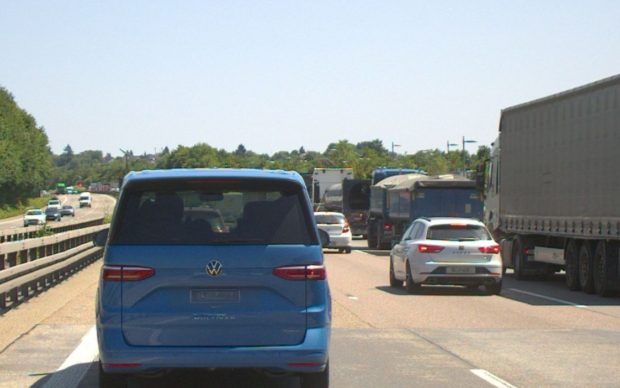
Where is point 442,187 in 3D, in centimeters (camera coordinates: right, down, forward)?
(453, -21, 6506)

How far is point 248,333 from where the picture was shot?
1436 cm

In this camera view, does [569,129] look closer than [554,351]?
No

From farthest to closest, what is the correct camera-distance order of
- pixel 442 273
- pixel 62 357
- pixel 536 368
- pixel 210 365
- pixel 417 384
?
1. pixel 442 273
2. pixel 62 357
3. pixel 536 368
4. pixel 417 384
5. pixel 210 365

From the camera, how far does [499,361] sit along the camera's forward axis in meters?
19.3

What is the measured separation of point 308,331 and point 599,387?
10.8 feet

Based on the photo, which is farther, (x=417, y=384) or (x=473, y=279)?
(x=473, y=279)

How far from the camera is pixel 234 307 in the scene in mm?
14382

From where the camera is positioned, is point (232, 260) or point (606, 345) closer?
point (232, 260)

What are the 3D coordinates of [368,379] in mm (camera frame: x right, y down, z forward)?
(534, 1677, 17175)

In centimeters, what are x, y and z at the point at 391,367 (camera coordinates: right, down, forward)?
(80, 167, 1841)

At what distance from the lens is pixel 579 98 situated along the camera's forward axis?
3806cm

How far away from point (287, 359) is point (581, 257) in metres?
24.7

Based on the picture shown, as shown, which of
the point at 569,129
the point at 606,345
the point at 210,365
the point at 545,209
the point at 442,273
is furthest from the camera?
the point at 545,209

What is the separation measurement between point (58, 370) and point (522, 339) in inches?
261

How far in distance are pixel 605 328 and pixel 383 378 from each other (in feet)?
27.8

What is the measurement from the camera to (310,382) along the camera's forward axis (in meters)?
15.0

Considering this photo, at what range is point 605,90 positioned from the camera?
35.7 meters

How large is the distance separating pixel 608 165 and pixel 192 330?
2213 centimetres

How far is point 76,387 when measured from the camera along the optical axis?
16.3m

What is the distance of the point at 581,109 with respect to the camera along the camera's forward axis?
125 ft

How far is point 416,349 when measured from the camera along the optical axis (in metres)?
21.0

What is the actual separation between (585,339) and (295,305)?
884 cm
